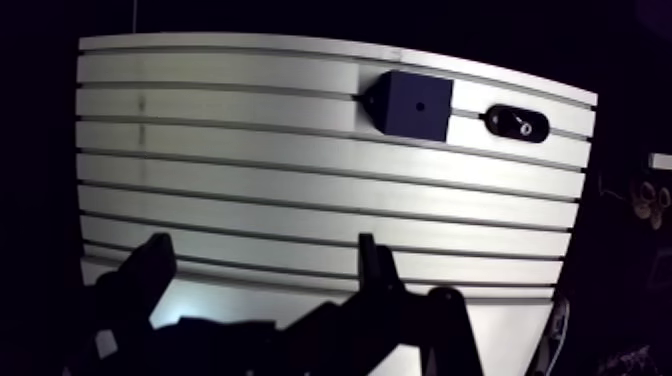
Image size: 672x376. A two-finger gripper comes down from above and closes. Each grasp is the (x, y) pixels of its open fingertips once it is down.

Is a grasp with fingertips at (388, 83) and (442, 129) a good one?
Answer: No

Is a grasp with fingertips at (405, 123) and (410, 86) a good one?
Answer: No

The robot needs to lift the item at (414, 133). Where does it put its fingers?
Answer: [[400, 141], [409, 68]]

